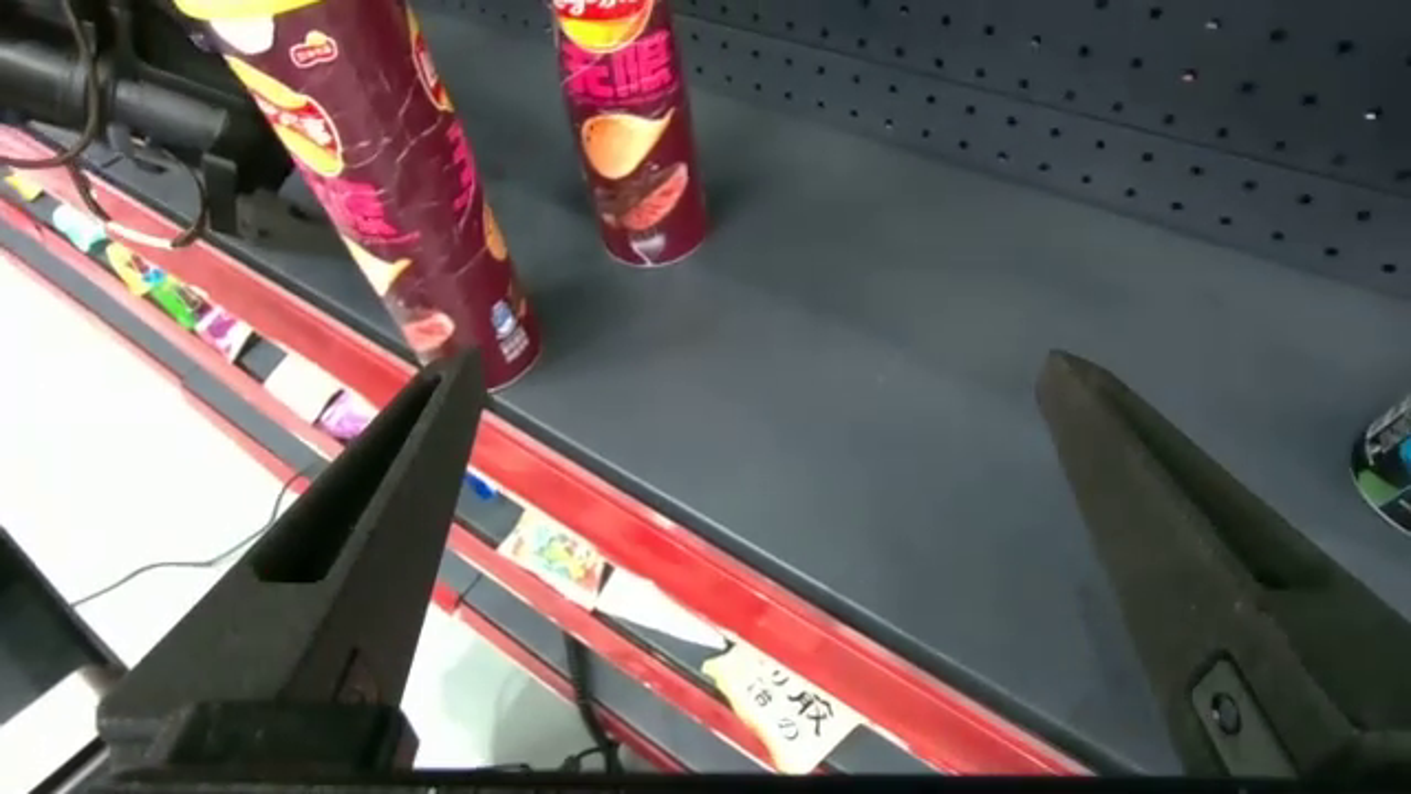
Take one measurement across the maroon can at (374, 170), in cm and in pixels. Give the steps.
Physical size ≈ 5.9 cm
Endpoints: (325, 204), (456, 114)
Apparent size = √((456 − 325)² + (204 − 114)²) = 159 px
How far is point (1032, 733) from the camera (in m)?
0.261
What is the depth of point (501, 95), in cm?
55.0
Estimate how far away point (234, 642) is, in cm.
7.0
